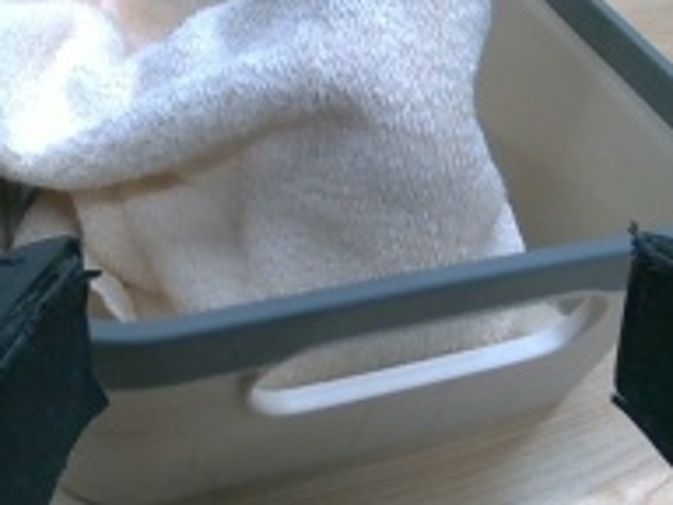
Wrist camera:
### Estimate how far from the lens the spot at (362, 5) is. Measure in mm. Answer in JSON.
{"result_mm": 152}

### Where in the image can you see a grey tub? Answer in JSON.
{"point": [657, 110]}

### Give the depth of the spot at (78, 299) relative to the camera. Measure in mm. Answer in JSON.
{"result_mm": 92}

